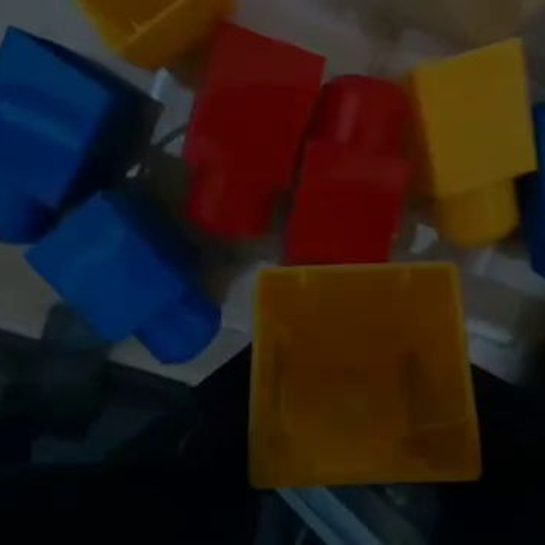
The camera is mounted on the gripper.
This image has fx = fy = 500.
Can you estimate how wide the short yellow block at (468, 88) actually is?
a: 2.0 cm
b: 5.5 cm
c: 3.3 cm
c
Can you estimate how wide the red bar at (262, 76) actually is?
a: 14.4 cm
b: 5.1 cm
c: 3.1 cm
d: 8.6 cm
c
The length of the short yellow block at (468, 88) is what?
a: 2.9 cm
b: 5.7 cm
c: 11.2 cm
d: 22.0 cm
b
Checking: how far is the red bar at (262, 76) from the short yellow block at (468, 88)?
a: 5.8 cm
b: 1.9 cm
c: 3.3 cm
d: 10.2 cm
a
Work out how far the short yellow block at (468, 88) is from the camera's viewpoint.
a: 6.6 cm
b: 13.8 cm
b
